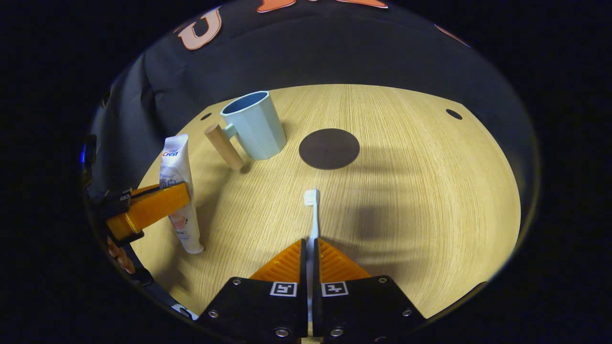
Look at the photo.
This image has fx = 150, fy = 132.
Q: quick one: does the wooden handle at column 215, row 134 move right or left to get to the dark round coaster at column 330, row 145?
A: Right
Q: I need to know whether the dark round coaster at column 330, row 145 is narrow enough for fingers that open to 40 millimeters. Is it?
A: No
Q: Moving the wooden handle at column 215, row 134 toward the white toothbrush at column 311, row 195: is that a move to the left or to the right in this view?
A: Right
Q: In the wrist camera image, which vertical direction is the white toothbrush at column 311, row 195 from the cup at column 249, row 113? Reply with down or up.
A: Down
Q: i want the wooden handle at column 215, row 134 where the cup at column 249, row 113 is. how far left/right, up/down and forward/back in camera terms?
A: Right by 33 millimeters, up by 30 millimeters, forward by 15 millimeters
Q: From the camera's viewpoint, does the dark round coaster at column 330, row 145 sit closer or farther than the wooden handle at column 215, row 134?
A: Farther
